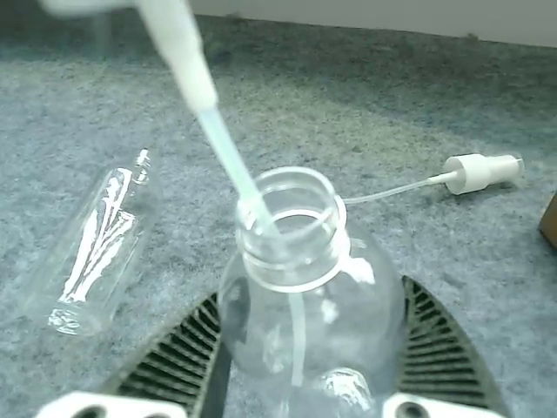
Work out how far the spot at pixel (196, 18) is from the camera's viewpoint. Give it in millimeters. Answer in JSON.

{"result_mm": 448}

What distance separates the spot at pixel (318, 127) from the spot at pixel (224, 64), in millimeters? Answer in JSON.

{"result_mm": 135}

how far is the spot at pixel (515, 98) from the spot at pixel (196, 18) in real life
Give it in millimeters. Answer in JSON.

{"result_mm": 342}

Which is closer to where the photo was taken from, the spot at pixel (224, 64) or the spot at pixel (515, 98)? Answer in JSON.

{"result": "spot at pixel (515, 98)"}

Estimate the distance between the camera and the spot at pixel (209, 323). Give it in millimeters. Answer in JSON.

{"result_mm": 104}

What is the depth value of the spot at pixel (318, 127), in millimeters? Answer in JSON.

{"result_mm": 298}

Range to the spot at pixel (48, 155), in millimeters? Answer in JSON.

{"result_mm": 295}

